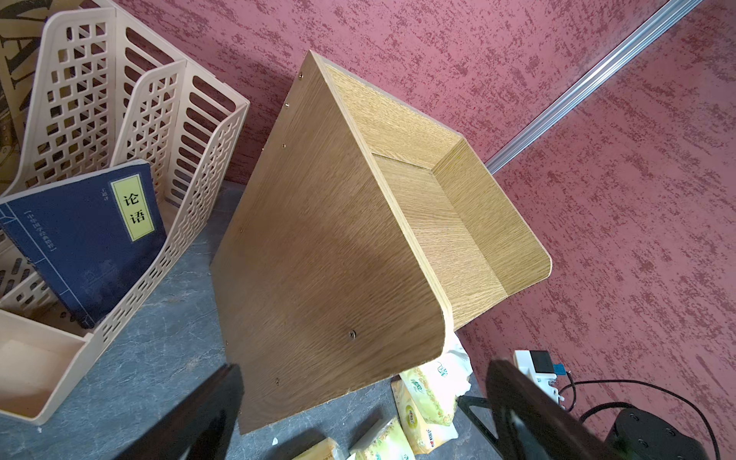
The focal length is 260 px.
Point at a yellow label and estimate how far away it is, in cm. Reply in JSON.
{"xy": [126, 187], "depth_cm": 31.9}
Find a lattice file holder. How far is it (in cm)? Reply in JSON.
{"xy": [167, 114], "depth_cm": 34.8}
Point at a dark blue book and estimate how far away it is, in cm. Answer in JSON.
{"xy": [82, 224], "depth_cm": 29.4}
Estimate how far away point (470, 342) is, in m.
0.854
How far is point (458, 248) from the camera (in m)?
0.392
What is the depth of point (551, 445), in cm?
6.5
